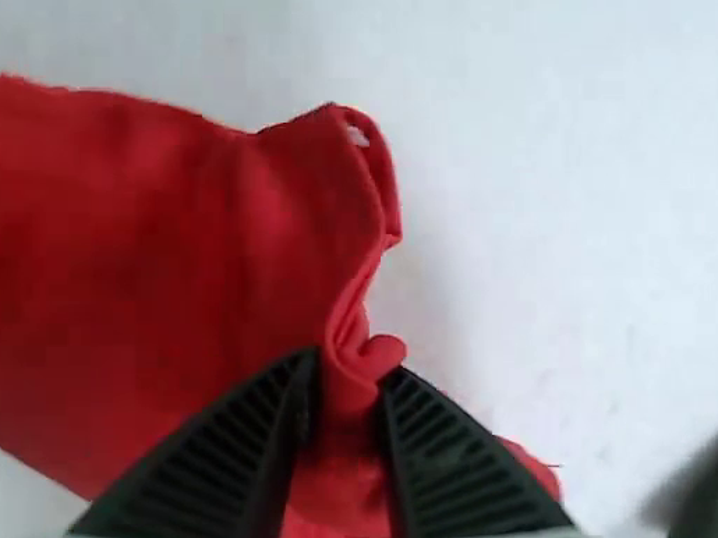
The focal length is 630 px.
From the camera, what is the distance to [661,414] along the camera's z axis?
23.1 cm

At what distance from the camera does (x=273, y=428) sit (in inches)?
4.20

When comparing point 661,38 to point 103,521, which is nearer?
point 103,521

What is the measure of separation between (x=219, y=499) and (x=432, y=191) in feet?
0.488

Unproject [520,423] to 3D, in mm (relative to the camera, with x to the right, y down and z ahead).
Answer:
(60, 57, 231)

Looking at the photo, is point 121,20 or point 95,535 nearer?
point 95,535

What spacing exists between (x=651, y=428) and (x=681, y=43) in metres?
0.137

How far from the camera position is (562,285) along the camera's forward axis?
224 millimetres

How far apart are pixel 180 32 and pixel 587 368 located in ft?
0.602

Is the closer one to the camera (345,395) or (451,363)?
(345,395)

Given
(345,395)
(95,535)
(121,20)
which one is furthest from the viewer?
(121,20)

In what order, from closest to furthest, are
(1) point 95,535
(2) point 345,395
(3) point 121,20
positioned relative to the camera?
(1) point 95,535, (2) point 345,395, (3) point 121,20

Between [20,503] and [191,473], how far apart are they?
0.584 ft

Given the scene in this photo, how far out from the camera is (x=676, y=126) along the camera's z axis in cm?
21.7

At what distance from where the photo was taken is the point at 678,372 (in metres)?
0.229

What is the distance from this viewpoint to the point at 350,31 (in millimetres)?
212

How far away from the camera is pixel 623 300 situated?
0.225 metres

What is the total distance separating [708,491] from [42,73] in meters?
0.275

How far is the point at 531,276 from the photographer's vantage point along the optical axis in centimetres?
22.3

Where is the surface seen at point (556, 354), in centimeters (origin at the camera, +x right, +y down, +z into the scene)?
(7.2, 3.1, 22.7)

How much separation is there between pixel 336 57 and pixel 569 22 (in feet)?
0.260

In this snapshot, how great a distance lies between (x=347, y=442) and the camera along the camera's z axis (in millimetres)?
132

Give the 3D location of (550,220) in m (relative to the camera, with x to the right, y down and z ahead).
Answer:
(0.067, -0.017, 0.221)
